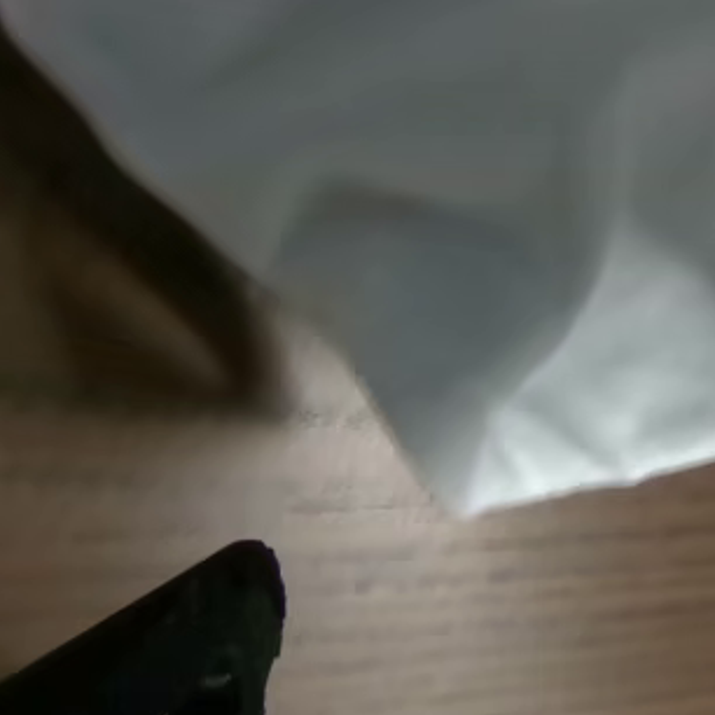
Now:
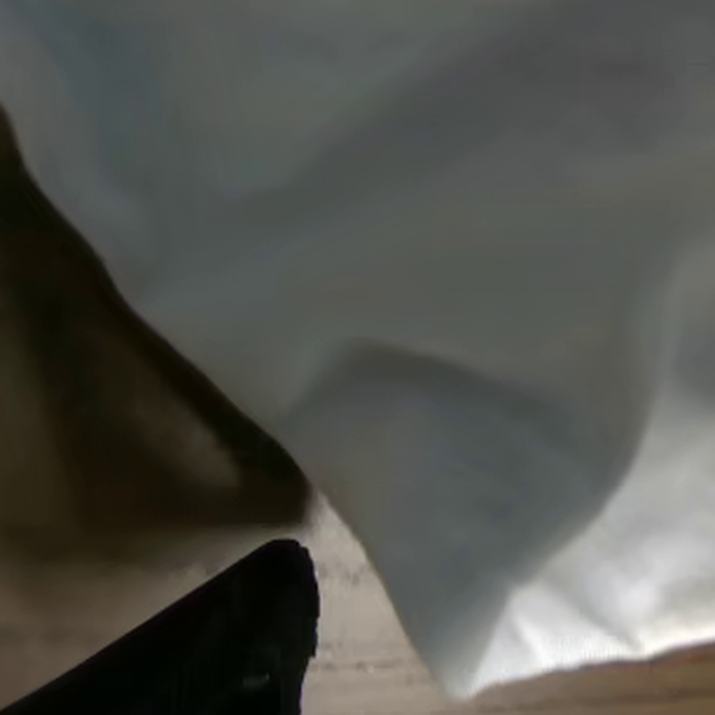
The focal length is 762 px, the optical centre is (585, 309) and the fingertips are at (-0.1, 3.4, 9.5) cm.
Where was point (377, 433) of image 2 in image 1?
[355, 271]
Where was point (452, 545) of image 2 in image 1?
[433, 370]
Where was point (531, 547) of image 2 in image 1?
[509, 372]
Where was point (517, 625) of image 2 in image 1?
[504, 448]
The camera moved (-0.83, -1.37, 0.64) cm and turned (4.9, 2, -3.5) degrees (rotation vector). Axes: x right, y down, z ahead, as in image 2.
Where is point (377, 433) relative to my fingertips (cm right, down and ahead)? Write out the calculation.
Match in image 1: (355, 271)
Lens distortion: small
With the camera's turn undone = (355, 271) rotated by (-4.9, -2, 3.5) degrees = (327, 321)
Shift in y = 321 - 433 = -112 px
Pixels from centre = 321 - 309 = 12 px
Depth = (focal length * move down - pixels from centre * move ahead) / shift = (762 * (-1.37) - 12 * 0.64) / (-112) = (-1043.94 - 7.68) / (-112) = -1051.62 / (-112) = 9.4 cm
Right of the camera = (x - centre x) * depth / focal length = (377 - 585) * 9.4 / 762 = -2.6 cm
Down from the camera = (y - centre y) * depth / focal length = (433 - 309) * 9.4 / 762 = 1.5 cm
From the fingertips = (right, down, depth) - fingertips = (-2.6, 1.5, 9.4) - (-0.1, 3.4, 9.5) = (-2.5, -1.9, -0.1) cm
Between the fingers? maybe
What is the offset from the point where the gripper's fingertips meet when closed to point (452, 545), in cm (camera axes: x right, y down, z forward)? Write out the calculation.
Match in image 1: (433, 370)
Lens distortion: small
With the camera's turn undone = (433, 370) rotated by (-4.9, -2, 3.5) degrees = (398, 426)
Shift in y = 426 - 545 = -119 px
Pixels from centre = 426 - 309 = 117 px
Depth = (focal length * move down - pixels from centre * move ahead) / shift = (762 * (-1.37) - 117 * 0.64) / (-119) = (-1043.94 - 74.88) / (-119) = -1118.82 / (-119) = 9.4 cm
Right of the camera = (x - centre x) * depth / focal length = (452 - 585) * 9.4 / 762 = -1.6 cm
Down from the camera = (y - centre y) * depth / focal length = (545 - 309) * 9.4 / 762 = 2.9 cm
From the fingertips = (right, down, depth) - fingertips = (-1.6, 2.9, 9.4) - (-0.1, 3.4, 9.5) = (-1.5, -0.5, -0.1) cm
Between the fingers? yes
